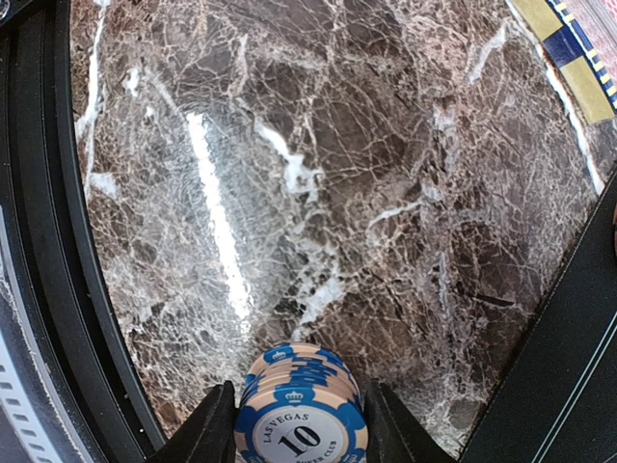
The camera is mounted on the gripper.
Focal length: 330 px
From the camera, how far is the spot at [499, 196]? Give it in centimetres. 10 centimetres
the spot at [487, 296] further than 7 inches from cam no
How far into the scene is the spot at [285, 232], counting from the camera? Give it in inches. 4 inches
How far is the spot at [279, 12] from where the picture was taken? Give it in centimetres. 10 centimetres
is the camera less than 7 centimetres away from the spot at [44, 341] no
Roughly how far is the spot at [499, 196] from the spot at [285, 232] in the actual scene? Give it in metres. 0.08 metres
